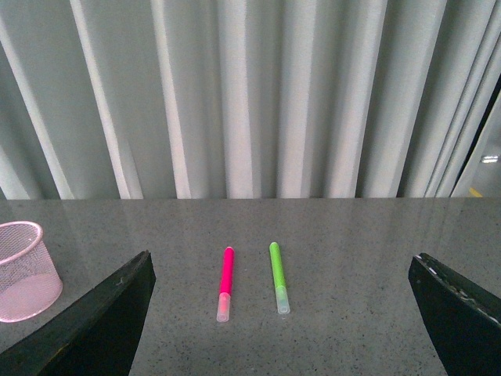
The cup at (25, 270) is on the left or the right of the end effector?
I'd say left.
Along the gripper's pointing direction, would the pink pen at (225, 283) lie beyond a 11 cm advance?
yes
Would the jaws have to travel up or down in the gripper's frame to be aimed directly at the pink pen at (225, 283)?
Move down.
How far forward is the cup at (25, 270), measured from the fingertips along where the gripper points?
8 in more.
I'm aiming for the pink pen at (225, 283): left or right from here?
Left, I think.
